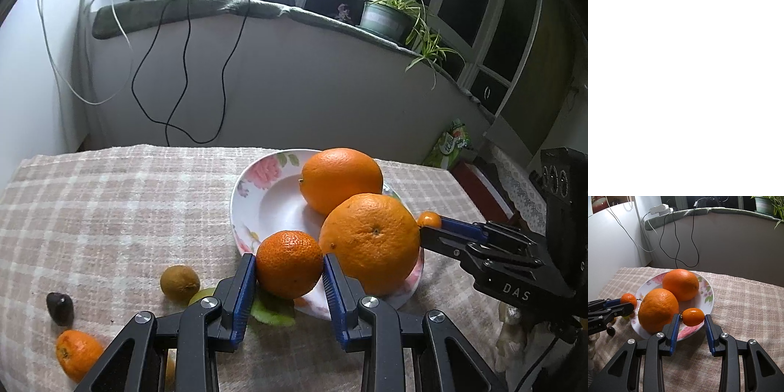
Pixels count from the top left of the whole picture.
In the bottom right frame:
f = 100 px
Report the point-to-point distance between the kumquat at (693, 316) and pixel (616, 335).
A) 207 mm B) 340 mm C) 77 mm D) 126 mm
A

Estimate depth: pixel (616, 335).
A) 176 mm B) 295 mm C) 495 mm
A

Let me know how far beyond pixel (640, 320) pixel (650, 236) sits along the viewing direction.
A) 414 mm B) 692 mm C) 248 mm D) 1156 mm
A

Depth comparison between the kumquat at (693, 316) and pixel (693, 269): which is farther?
A) pixel (693, 269) B) the kumquat at (693, 316)
A

Distance of pixel (758, 233) from camera < 120 mm?
A) Yes B) No
B

Given pixel (752, 270) and pixel (737, 231), return the one closer to the camera.
A) pixel (737, 231) B) pixel (752, 270)
A

